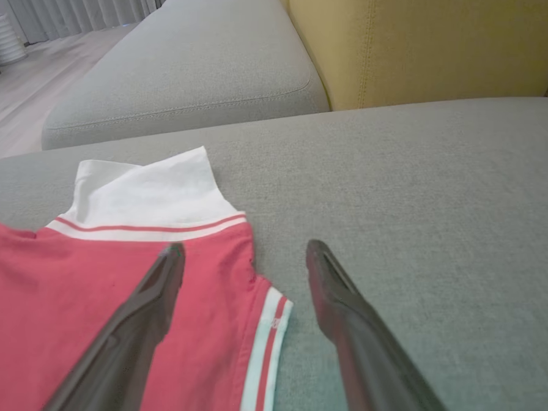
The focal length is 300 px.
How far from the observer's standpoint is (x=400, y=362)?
6.5 cm

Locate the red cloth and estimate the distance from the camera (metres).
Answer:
(2, 313), 0.176 metres

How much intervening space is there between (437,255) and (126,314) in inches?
7.26

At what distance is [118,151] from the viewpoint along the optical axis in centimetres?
34.3

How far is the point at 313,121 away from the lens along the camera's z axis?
14.00 inches

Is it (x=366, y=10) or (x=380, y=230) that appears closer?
(x=380, y=230)

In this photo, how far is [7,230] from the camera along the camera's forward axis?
0.212 m

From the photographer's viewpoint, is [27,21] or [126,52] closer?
[126,52]

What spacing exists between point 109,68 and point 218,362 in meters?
0.717

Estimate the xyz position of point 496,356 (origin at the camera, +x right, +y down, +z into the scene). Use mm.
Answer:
(108, 74, 150)

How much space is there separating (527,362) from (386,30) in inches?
16.34

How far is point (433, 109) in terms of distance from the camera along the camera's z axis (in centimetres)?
35.9

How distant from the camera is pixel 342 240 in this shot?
0.677ft

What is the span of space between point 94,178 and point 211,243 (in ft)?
0.430

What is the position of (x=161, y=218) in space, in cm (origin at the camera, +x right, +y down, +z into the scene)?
(-8.5, 1.0, 22.0)

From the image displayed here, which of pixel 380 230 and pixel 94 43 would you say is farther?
pixel 94 43

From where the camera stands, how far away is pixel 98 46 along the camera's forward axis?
8.498ft

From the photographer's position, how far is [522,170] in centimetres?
25.5

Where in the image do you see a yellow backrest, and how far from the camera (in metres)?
[430,38], 0.425 metres
